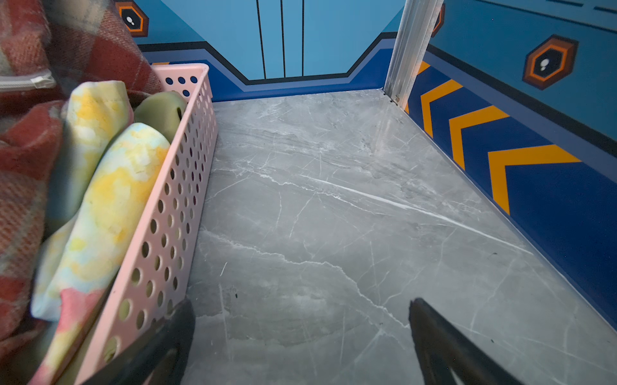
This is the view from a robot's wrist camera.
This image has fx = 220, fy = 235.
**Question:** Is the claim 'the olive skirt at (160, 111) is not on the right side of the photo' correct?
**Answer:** yes

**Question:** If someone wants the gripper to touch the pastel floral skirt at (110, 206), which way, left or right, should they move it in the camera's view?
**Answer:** left

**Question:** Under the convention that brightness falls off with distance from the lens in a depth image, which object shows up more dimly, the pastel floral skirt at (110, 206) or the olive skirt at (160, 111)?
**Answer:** the olive skirt

